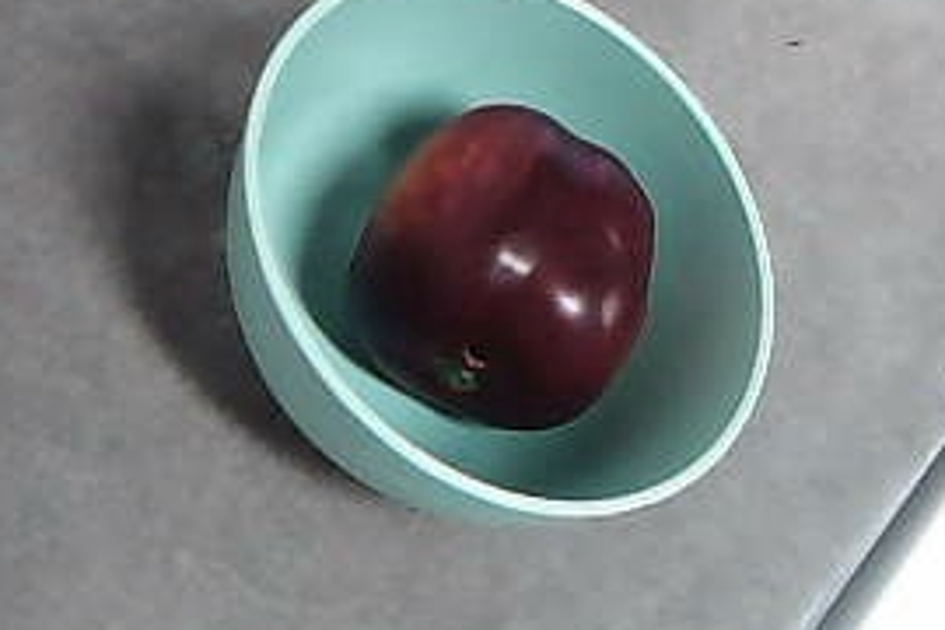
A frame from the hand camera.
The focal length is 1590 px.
Input: Measure the width of the dark maroon plum seen at (505, 257) from the image. I need it in cm. No need to be exact.
Output: Around 6 centimeters
Input: distance camera the teal bowl seen at (428, 40)
I need it in cm. No need to be exact.
Output: Around 35 centimeters
Input: Looking at this photo, what's the depth of the dark maroon plum seen at (505, 257), in cm? No need to be exact.
Output: Around 32 centimeters
